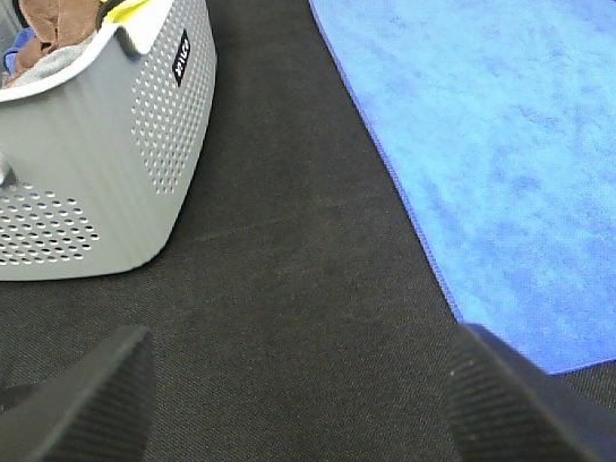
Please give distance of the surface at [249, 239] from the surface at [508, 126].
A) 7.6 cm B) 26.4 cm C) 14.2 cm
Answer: B)
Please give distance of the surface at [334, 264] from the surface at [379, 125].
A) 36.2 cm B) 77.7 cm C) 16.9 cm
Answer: C)
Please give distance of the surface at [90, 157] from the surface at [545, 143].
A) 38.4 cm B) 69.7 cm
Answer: A)
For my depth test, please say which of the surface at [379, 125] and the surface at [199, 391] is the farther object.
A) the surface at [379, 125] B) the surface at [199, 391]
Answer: A)
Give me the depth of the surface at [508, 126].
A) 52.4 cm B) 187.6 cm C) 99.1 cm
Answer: A)
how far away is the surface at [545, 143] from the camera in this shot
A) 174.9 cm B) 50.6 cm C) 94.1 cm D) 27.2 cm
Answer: B)
